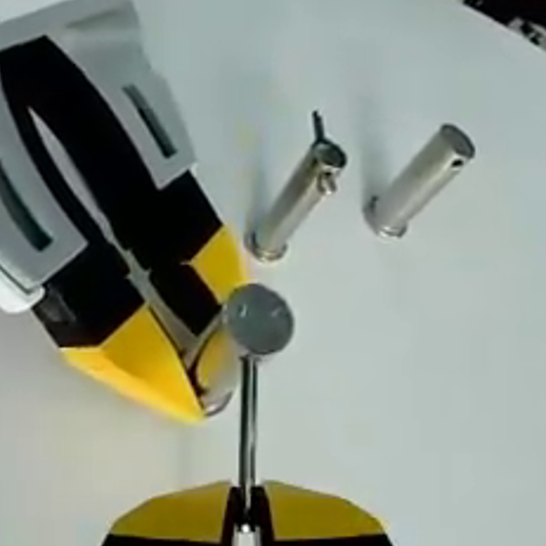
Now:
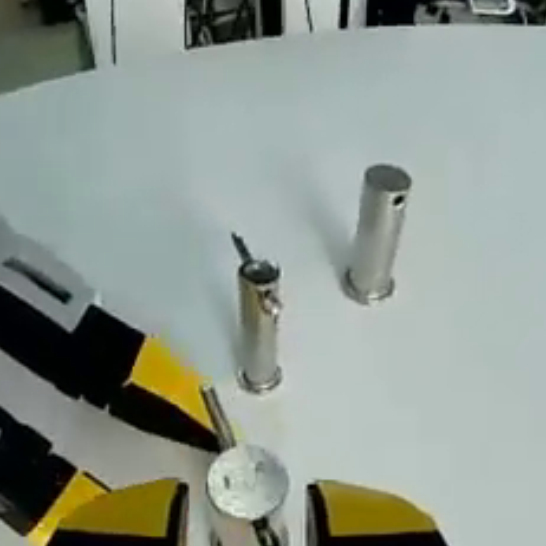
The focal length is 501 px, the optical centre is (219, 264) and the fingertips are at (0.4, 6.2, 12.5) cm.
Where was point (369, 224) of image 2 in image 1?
[419, 169]
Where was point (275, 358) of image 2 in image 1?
[289, 235]
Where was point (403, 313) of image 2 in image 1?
[406, 260]
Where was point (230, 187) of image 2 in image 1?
[303, 74]
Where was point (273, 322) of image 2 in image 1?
[313, 203]
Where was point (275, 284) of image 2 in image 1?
[337, 170]
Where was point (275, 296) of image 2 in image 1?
[332, 180]
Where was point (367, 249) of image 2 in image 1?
[404, 188]
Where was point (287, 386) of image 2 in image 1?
[283, 264]
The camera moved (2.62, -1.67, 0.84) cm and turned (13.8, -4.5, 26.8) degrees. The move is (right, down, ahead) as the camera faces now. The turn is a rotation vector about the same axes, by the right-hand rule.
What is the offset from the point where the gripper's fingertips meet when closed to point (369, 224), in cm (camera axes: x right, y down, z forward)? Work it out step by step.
Same point in image 1: (419, 169)
Lens distortion: too large to triangulate
Estimated depth ≈ 20.0 cm
Right of the camera ≈ 6.2 cm
Down from the camera ≈ -1.6 cm
From the fingertips = (right, down, depth) − fingertips = (6.2, -1.6, 20.0) − (0.4, 6.2, 12.5) = (5.8, -7.8, 7.5) cm
Would the fingertips close on that exact spot? no
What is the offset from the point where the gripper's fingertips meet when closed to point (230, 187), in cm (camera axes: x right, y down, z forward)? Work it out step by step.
Same point in image 1: (303, 74)
Lens distortion: large, but it has little effect on this depth
With the camera's turn undone = (303, 74) rotated by (-13.8, 4.5, -26.8) degrees = (273, 173)
Parallax in x = 273 − 230 = 43 px
Pixels from centre = 273 − 219 = 54 px
Depth = (focal length × move right − pixels from centre × move ahead) ÷ parallax = (501 × 2.62 − 54 × 0.84) ÷ 43 = (1312.62 − 45.36) ÷ 43 = 1267.26 ÷ 43 = 29.5 cm
Right of the camera = (x − centre x) × depth ÷ focal length = (230 − 219) × 29.5 ÷ 501 = 0.6 cm
Down from the camera = (y − centre y) × depth ÷ focal length = (187 − 264) × 29.5 ÷ 501 = -4.5 cm
From the fingertips = (right, down, depth) − fingertips = (0.6, -4.5, 29.5) − (0.4, 6.2, 12.5) = (0.2, -10.7, 17.0) cm
Would the fingertips close on that exact spot? no
